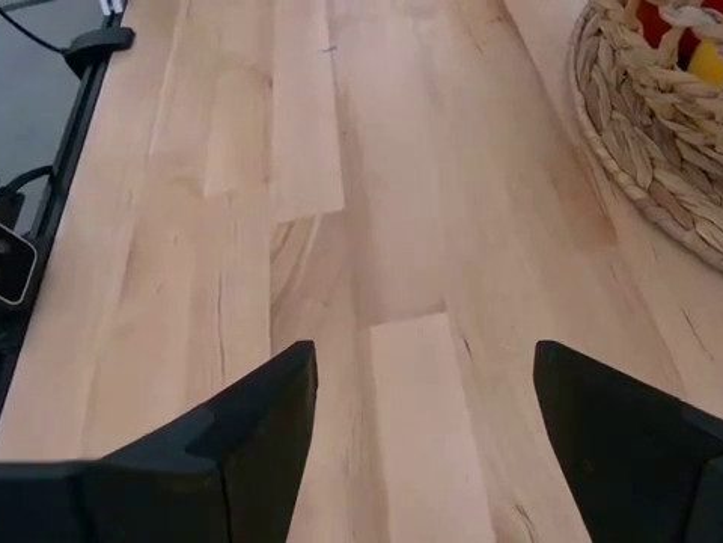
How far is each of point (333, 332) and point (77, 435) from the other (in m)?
0.137

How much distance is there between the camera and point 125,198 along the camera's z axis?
13.30 inches

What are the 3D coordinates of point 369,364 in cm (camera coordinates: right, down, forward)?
(0.4, 4.4, 23.6)

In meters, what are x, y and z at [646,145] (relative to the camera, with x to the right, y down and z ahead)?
(0.152, -0.067, 0.253)

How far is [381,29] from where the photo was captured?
380 mm

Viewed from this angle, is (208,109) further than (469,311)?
Yes

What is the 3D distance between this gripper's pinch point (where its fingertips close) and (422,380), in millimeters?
123

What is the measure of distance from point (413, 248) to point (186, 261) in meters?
0.136

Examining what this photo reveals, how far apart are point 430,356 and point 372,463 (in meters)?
0.055

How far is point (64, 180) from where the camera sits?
0.362 m

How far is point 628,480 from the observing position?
7.1cm

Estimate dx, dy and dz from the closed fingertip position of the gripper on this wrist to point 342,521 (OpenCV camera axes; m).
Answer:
(-0.024, 0.084, 0.093)

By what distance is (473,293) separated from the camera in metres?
0.244

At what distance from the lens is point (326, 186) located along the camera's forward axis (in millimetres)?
305

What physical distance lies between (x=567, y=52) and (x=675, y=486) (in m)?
0.329

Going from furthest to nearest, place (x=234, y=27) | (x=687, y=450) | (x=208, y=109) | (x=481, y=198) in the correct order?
(x=234, y=27) → (x=208, y=109) → (x=481, y=198) → (x=687, y=450)

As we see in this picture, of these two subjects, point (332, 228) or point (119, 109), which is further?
point (119, 109)

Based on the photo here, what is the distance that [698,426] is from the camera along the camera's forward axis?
6.5 cm

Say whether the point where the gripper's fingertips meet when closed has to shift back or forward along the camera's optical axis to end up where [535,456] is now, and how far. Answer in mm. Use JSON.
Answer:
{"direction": "forward", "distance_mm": 90}

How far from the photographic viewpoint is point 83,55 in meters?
0.445

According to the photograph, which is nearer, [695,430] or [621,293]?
[695,430]

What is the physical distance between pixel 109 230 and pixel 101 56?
21.2 cm

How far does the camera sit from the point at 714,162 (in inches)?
9.19

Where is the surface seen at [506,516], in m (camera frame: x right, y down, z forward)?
(0.057, 0.096, 0.189)

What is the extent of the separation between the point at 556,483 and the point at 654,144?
0.182 m

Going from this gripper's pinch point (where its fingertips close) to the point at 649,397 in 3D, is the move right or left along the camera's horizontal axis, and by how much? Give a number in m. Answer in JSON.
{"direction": "right", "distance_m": 0.029}

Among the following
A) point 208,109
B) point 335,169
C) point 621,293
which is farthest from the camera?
point 208,109
